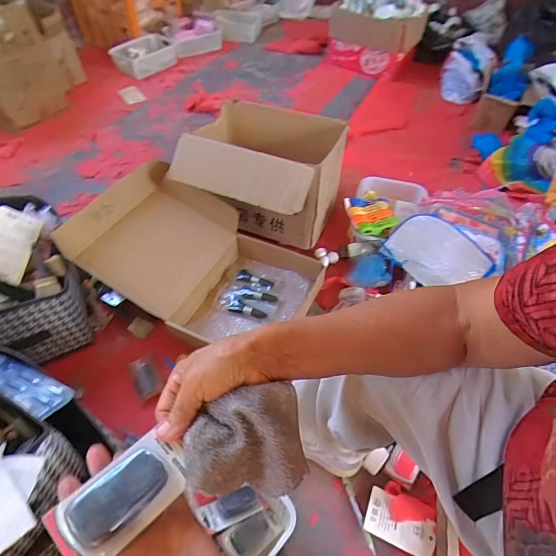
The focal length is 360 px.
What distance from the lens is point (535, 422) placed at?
0.284 m

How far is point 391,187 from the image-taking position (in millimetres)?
1183

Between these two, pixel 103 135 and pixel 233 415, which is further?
pixel 103 135

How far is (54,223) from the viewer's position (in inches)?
35.00

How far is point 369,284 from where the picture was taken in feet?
3.252

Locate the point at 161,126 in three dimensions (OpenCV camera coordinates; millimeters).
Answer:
(-459, -598, 1434)

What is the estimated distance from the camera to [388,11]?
1.913 metres

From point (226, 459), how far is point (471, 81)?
2.062m

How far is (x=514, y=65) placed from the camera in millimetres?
1630

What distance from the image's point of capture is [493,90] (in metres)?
1.506

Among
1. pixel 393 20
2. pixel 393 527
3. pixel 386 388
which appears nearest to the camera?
pixel 386 388

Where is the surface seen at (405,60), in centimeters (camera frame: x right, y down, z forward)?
(64.3, -109.6, 182.5)

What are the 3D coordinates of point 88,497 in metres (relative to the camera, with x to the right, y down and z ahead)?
(-0.133, 0.154, 0.254)

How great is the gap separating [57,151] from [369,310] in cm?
148.4

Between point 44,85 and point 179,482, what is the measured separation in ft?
5.514

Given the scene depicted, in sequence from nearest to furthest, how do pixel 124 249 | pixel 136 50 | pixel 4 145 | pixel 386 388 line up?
pixel 386 388 → pixel 124 249 → pixel 4 145 → pixel 136 50

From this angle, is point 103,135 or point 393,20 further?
point 393,20

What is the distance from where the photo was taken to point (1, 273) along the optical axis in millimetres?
752

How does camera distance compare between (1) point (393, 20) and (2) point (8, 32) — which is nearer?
(2) point (8, 32)

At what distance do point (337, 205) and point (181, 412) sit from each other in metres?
1.044

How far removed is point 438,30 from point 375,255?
1993mm

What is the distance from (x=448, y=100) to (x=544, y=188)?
2.380ft

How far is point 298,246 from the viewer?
1053 millimetres
